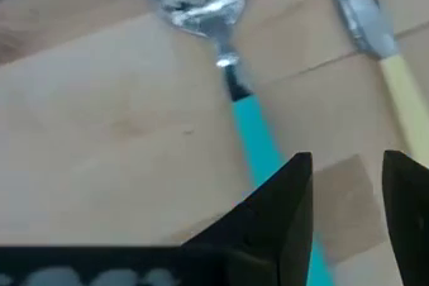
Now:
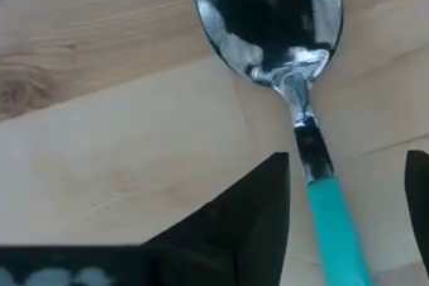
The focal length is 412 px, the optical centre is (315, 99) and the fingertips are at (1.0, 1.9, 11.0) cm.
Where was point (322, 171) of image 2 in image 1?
[243, 92]
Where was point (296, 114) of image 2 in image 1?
[221, 54]
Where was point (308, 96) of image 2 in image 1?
[229, 40]
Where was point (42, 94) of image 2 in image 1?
[9, 50]
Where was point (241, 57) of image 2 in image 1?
[175, 11]
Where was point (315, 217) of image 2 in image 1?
[241, 127]
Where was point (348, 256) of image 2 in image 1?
[269, 156]
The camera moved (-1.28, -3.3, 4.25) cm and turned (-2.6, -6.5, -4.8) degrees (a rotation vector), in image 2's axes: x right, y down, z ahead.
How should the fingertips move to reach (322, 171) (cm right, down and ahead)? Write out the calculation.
Match in image 1: (243, 92)
Lens distortion: small
Without the rotation = (243, 92) rotated by (2.6, 6.5, 4.8) degrees = (292, 69)
Parallax in y = 69 − 171 = -102 px
Pixels from centre = 69 − 99 = -30 px
Depth = (focal length × move down − pixels from centre × move ahead) / parallax = (412 × (-3.3) − (-30) × 4.25) / (-102) = (-1359.6 − (-127.5)) / (-102) = -1232.1 / (-102) = 12.1 cm
Right of the camera = (x − centre x) × depth / focal length = (322 − 315) × 12.1 / 412 = 0.2 cm
Down from the camera = (y − centre y) × depth / focal length = (171 − 99) × 12.1 / 412 = 2.1 cm
From the fingertips = (right, down, depth) − fingertips = (0.2, 2.1, 12.1) − (1.0, 1.9, 11.0) = (-0.8, 0.2, 1.1) cm
Is that point where the fingertips would close? maybe
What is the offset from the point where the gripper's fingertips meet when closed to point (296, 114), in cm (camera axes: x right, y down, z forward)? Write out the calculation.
Match in image 1: (221, 54)
Lens distortion: small
Without the rotation = (221, 54) rotated by (2.6, 6.5, 4.8) degrees = (273, 30)
Parallax in y = 30 − 114 = -84 px
Pixels from centre = 30 − 99 = -69 px
Depth = (focal length × move down − pixels from centre × move ahead) / parallax = (412 × (-3.3) − (-69) × 4.25) / (-84) = (-1359.6 − (-293.25)) / (-84) = -1066.35 / (-84) = 12.7 cm
Right of the camera = (x − centre x) × depth / focal length = (296 − 315) × 12.7 / 412 = -0.6 cm
Down from the camera = (y − centre y) × depth / focal length = (114 − 99) × 12.7 / 412 = 0.5 cm
From the fingertips = (right, down, depth) − fingertips = (-0.6, 0.5, 12.7) − (1.0, 1.9, 11.0) = (-1.6, -1.4, 1.7) cm
Is that point where the fingertips would close? no
